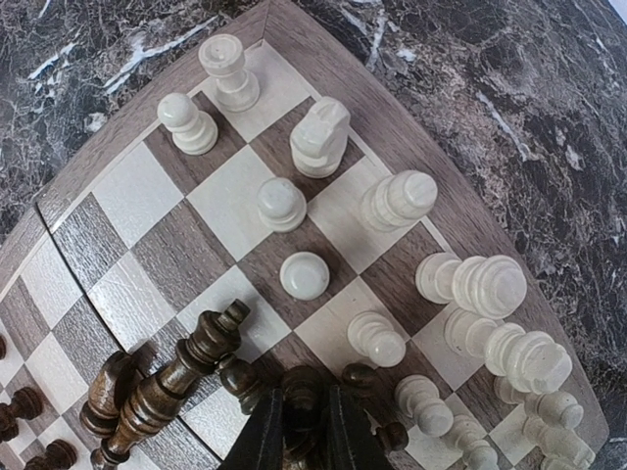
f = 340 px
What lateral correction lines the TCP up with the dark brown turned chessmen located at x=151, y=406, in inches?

Approximately 2.1 in left.

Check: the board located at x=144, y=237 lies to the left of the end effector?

Yes.

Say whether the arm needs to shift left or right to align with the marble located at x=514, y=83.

Confirmed: right.

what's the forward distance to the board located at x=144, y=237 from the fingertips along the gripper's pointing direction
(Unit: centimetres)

The board located at x=144, y=237 is 4.2 cm ahead.

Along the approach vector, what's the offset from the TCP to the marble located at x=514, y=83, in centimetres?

Still 10.3 cm.

